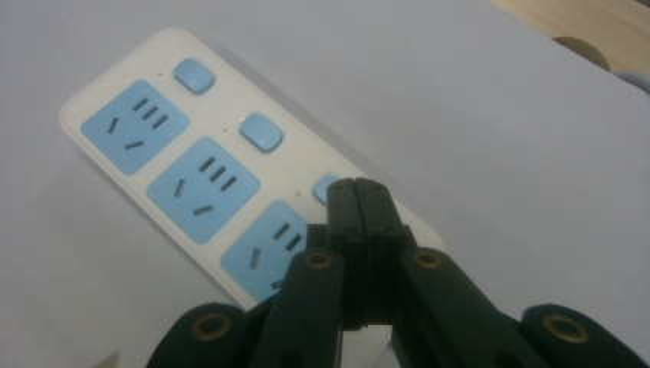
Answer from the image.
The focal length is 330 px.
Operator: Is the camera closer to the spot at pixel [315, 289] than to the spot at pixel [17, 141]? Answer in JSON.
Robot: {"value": true}
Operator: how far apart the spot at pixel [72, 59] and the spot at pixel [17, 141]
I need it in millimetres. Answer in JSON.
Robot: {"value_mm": 53}
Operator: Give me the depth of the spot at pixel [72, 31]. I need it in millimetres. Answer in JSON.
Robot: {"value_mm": 189}
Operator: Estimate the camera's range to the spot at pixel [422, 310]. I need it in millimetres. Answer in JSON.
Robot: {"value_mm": 60}
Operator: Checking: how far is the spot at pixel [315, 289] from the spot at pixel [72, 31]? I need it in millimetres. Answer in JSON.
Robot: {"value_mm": 218}
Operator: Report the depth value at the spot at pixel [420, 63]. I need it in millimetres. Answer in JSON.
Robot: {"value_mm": 194}
